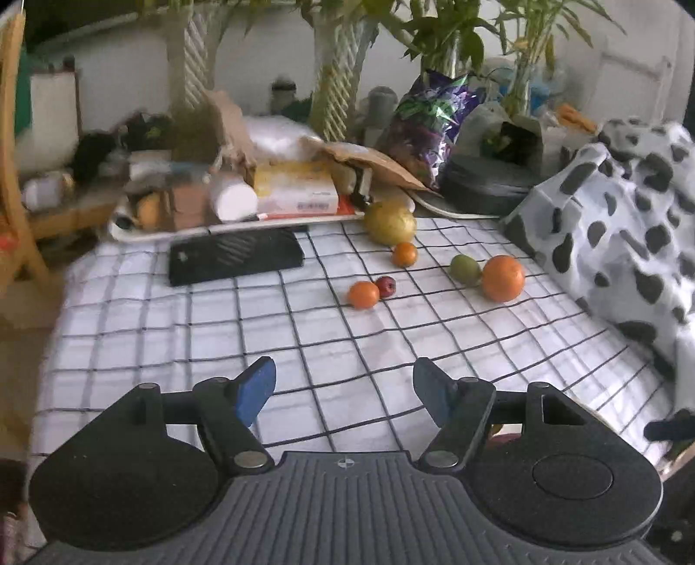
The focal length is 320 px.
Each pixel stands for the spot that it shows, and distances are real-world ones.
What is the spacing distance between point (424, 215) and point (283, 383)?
0.34 m

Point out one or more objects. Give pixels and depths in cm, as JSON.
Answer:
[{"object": "green fruit", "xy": [465, 270], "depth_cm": 35.2}, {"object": "yellow-green mango", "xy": [390, 223], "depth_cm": 36.6}, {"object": "black-spotted white cloth", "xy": [617, 226], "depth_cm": 39.1}, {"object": "black flat box", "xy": [235, 257], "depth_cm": 32.9}, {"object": "small red fruit", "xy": [385, 287], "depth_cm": 31.5}]

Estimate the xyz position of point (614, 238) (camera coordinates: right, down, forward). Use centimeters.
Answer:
(43.0, -8.2, 37.8)

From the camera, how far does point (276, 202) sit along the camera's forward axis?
39.4cm

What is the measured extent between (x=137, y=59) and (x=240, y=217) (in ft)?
2.66

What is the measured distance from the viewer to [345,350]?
0.27 m

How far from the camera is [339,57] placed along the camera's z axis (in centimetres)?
40.7

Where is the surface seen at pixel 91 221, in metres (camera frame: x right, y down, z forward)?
(-0.586, -0.157, 0.563)

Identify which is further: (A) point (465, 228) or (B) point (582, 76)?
(B) point (582, 76)

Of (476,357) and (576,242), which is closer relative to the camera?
(476,357)

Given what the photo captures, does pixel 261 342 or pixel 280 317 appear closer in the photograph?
pixel 261 342

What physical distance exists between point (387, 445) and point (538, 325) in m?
0.23

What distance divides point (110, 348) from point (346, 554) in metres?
0.28

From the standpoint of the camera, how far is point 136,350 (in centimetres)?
23.2

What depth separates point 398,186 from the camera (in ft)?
1.66

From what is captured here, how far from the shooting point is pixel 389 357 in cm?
26.7

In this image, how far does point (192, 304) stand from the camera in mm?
282

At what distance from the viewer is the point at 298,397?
9.02 inches
